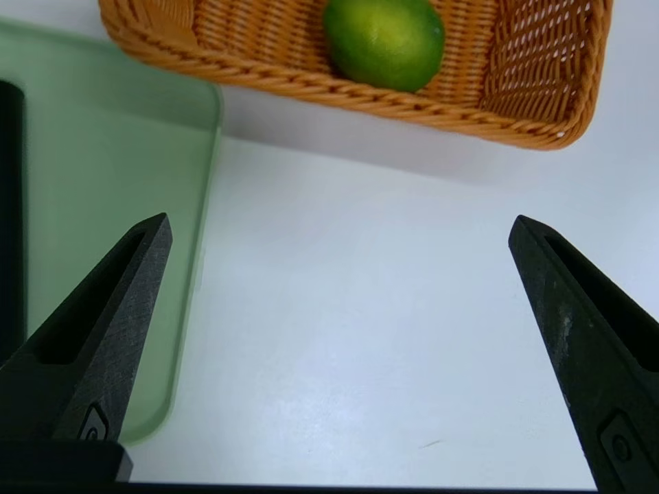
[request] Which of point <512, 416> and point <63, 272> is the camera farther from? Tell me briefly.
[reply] My answer is point <512, 416>.
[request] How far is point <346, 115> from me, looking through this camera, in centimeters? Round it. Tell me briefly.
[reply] That's 34 centimeters.
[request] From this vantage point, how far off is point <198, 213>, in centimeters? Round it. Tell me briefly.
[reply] Its depth is about 31 centimeters.
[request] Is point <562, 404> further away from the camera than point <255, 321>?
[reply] yes
